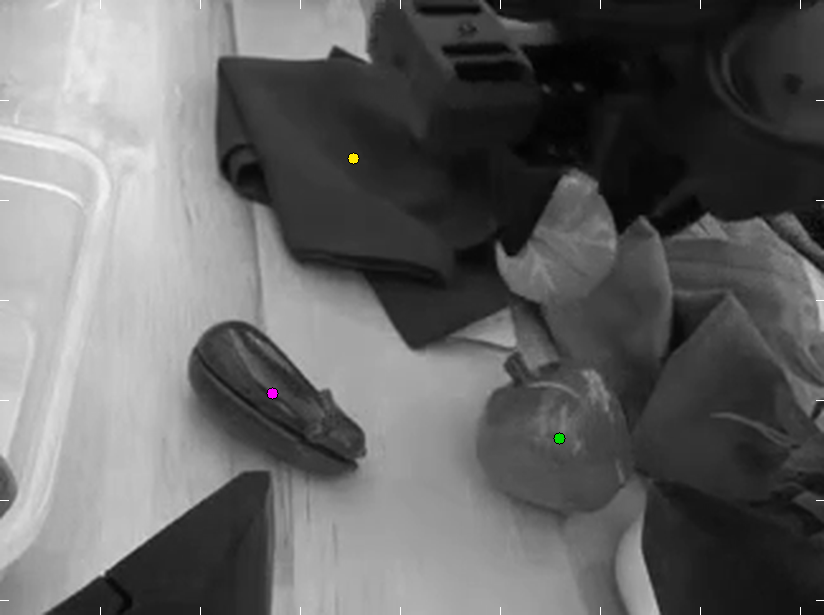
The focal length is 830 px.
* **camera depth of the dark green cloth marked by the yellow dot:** 42.0 cm
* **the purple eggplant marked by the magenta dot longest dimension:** 7.2 cm
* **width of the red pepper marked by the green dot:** 6.0 cm
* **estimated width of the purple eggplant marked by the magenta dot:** 3.1 cm
